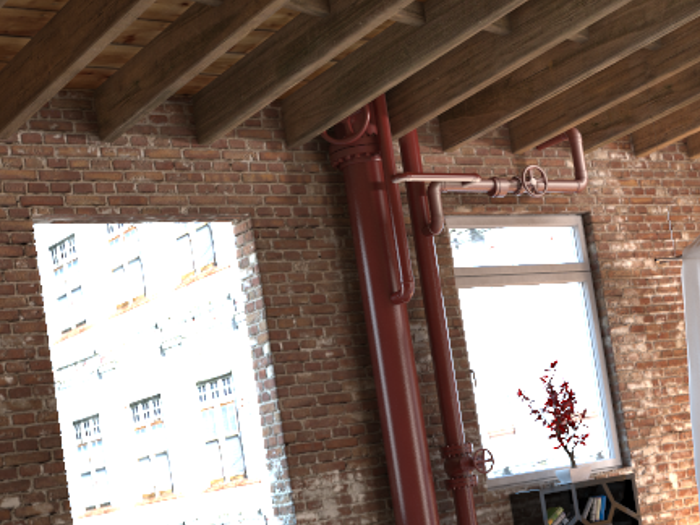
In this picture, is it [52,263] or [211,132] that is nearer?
[211,132]

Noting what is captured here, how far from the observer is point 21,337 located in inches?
296

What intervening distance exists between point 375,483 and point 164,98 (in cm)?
259

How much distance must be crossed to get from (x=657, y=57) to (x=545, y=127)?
107 centimetres

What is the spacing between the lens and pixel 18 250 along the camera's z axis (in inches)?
299

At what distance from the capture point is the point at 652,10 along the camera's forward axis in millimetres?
7751

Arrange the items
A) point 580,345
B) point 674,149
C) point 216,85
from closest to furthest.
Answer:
1. point 216,85
2. point 580,345
3. point 674,149

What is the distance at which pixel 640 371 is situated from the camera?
9.88 m

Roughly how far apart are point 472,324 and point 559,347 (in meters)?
0.76

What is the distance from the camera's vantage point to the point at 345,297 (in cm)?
865

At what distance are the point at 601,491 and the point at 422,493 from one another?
1.47 meters

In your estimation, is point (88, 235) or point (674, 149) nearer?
point (674, 149)

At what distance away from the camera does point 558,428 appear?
916 cm

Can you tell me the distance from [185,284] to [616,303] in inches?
882

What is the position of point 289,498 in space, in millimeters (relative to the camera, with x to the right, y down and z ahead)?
(-339, 1346, 8172)

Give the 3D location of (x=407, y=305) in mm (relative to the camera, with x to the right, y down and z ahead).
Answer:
(359, 268, 8887)

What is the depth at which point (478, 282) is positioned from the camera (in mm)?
9336

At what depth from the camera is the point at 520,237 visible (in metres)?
9.65

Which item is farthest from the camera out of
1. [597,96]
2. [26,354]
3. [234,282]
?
[234,282]

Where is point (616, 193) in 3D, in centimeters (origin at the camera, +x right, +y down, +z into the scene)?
(190, -49, 1012)

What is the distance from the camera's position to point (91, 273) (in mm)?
35529

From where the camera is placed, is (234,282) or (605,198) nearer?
(605,198)

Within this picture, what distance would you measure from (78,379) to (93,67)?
2950 cm
